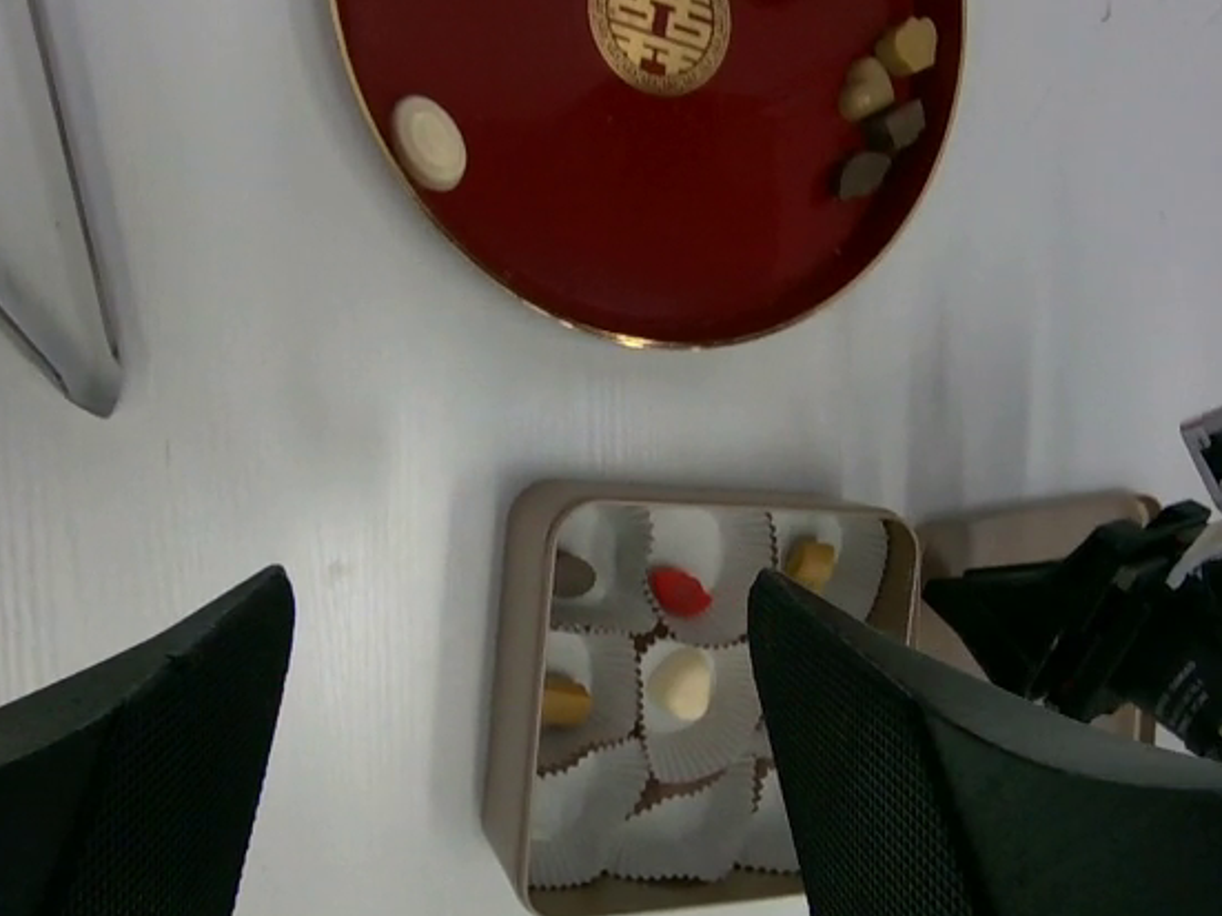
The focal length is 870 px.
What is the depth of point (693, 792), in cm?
40.5
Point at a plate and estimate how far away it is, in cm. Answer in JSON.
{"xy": [653, 202], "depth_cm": 40.0}
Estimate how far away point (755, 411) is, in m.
0.433
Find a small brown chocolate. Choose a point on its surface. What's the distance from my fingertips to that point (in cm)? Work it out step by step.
Where the fingertips would meet: pixel (519, 586), depth ≈ 14.9 cm
Small brown chocolate: pixel (894, 129), depth ≈ 41.6 cm
Ahead = object depth − fingertip depth = 41.6 − 14.9 = 26.7 cm
Right of the fingertips ≈ 17.5 cm
Down from the fingertips ≈ -18.6 cm
Distance = √(ahead² + right² + down²) = √(26.7² + 17.5² + (-18.6)²) = 36.9 cm
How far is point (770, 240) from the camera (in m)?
0.419
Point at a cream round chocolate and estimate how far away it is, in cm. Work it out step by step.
Position in the image: (681, 684)
Edge pixels: (671, 715), (694, 648)
Apparent size = √((694 − 671)² + (715 − 648)²) = 71 px
True size ≈ 3.4 cm
Distance from the camera = focal length × true size / apparent size = 870 × 3.4 / 71 = 41.7 cm
